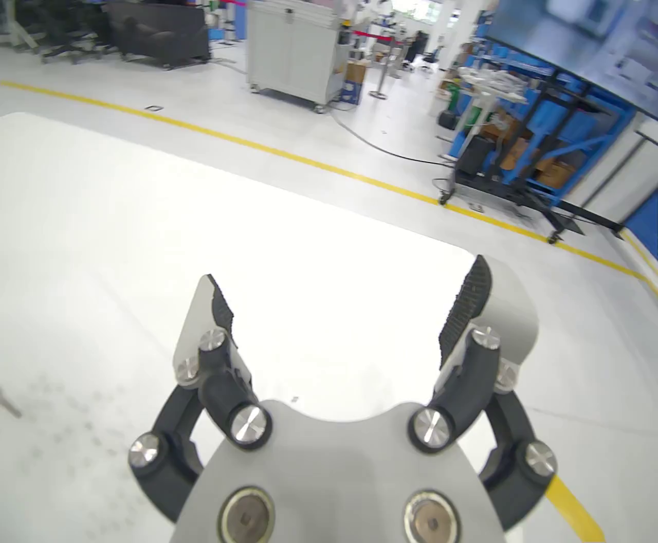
Operator: What's the depth to the surface at (329, 42) (feet)? Return JSON.
Robot: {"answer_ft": 7.1}
Operator: What's the depth to the surface at (331, 180) (feet)? Return JSON.
Robot: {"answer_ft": 6.0}
Operator: What's the depth to the surface at (302, 51) (feet)? Return JSON.
Robot: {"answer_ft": 7.4}
